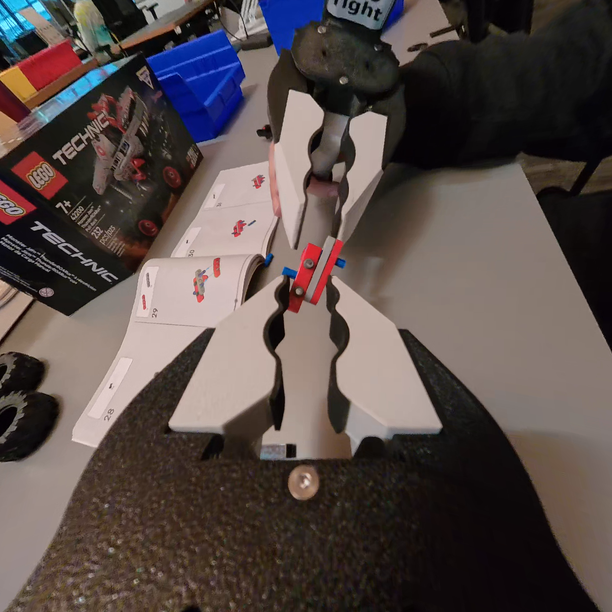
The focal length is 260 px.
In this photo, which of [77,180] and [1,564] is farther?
[77,180]

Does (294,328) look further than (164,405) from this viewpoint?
Yes

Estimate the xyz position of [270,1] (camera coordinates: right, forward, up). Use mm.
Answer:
(-82, 590, 701)

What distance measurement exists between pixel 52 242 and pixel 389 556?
0.358 m

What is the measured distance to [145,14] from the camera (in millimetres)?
3472

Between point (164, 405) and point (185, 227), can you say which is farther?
point (185, 227)

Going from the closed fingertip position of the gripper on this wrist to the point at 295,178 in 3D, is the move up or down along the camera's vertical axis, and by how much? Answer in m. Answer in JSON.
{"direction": "up", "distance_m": 0.062}

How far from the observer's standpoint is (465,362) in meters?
0.166

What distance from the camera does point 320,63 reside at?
0.550ft

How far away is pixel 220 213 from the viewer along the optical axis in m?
0.336

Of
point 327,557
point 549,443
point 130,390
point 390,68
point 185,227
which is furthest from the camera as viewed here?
point 185,227

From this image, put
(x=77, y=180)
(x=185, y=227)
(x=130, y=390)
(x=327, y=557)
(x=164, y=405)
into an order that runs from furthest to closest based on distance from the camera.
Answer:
(x=185, y=227) > (x=77, y=180) > (x=130, y=390) > (x=164, y=405) > (x=327, y=557)

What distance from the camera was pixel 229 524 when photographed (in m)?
0.045

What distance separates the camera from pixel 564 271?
18.0 cm

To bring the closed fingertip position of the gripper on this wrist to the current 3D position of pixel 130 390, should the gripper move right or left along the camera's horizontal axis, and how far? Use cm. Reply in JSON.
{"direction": "left", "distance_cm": 15.3}

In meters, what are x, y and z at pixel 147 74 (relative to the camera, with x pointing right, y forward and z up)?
(-0.213, 0.345, 0.311)

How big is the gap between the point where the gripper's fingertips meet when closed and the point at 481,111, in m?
0.238

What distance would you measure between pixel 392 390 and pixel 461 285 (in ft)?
0.522

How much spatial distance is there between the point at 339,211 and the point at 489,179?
0.189 meters

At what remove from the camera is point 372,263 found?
0.228 m

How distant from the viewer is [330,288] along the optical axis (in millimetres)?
123

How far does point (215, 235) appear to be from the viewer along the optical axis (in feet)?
1.007

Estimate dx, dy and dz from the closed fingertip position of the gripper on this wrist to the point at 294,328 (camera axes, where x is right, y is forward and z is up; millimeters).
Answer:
(-10, 62, -33)

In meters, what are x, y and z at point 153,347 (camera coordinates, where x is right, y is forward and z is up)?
(-0.143, 0.241, -0.039)

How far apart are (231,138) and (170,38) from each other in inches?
129.51

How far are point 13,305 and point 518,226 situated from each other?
59.2 cm

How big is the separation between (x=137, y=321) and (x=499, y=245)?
1.094 ft
